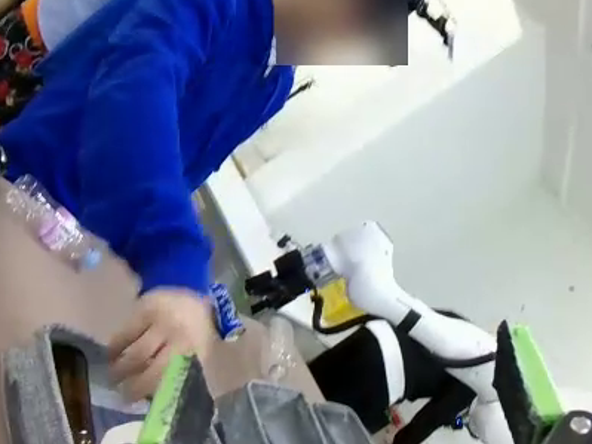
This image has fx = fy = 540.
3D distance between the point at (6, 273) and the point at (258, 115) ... 0.58 m.
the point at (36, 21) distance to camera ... 1.09 m.
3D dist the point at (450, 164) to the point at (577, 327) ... 1.40 m.
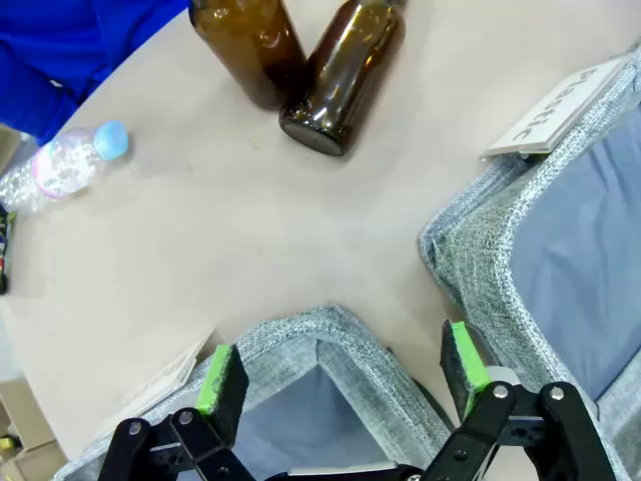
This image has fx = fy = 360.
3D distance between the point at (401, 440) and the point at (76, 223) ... 0.34 m.
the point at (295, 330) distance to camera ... 0.18 m.
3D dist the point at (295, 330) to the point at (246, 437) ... 0.13 m.
